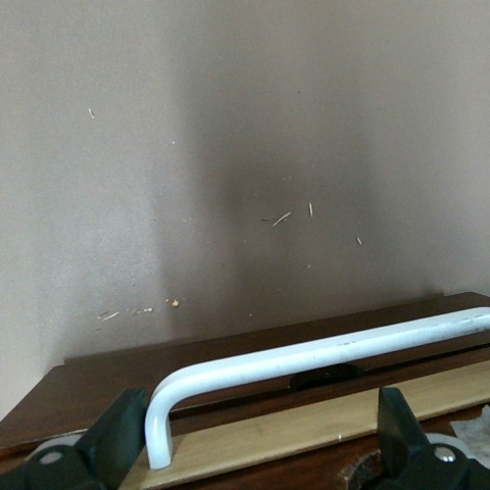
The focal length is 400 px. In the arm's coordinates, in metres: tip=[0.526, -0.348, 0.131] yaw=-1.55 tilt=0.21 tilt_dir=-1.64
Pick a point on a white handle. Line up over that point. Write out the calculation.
White handle: at (336, 352)
Going straight down, the gripper lands at: (235, 314)
Offset right in the picture ≈ 0.027 m
Offset up in the picture ≈ 0.022 m, after correcting for the viewing angle (in raw pixels, the point is below the landing spot)
Picture right, in the arm's axes = (cos(yaw), sin(yaw)) = (cos(-1.55), sin(-1.55)) = (0.021, -1.000)
Picture up, in the arm's axes = (-sin(yaw), cos(yaw)) = (1.000, 0.021)
Move = offset right · picture right + offset up · picture up = 0.027 · (0.021, -1.000) + 0.022 · (1.000, 0.021) = (0.023, -0.027) m
Target = tip + move = (0.526, -0.348) + (0.023, -0.027) = (0.549, -0.375) m
Length of the move = √(0.023² + (-0.027)²) = 0.035 m
Lined up before moving (within 0.02 m)? 0.035 ≥ 0.02, so no
